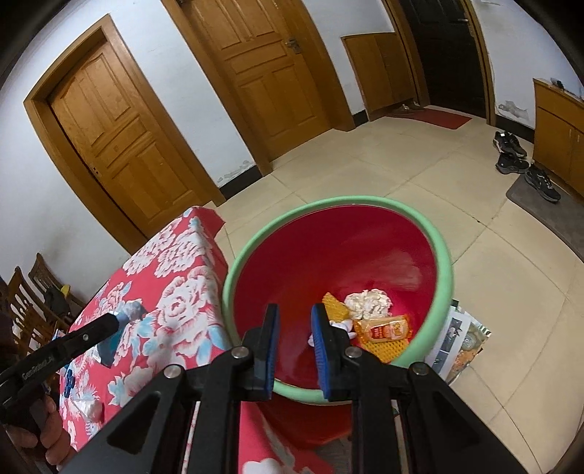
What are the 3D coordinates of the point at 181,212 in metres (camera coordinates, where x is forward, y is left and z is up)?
(1.839, 1.012, 0.374)

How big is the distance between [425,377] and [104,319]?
0.717 ft

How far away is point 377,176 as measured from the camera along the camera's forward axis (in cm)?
117.6

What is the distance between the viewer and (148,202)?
1.664 metres

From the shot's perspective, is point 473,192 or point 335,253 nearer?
point 335,253

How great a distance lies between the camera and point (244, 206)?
155.1 cm

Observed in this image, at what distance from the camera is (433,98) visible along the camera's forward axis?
1.614m

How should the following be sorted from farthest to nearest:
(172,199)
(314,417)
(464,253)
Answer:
1. (172,199)
2. (464,253)
3. (314,417)

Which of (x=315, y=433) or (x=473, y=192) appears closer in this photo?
(x=315, y=433)

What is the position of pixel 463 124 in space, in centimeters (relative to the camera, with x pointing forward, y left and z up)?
(123.1, -143.0, 108.0)

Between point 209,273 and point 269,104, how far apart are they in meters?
1.863

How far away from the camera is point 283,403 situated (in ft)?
0.661

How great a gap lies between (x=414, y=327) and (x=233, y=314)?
0.295 m

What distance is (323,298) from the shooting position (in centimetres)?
39.8

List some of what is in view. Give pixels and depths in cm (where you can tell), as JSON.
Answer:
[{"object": "bin", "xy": [443, 263], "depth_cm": 15.4}, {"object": "crumpled white paper", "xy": [367, 303], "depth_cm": 38.7}, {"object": "wooden cabinet", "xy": [558, 124]}]

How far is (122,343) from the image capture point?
0.236 metres

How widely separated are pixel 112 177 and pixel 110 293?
171.7cm

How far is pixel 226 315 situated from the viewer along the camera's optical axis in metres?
0.234
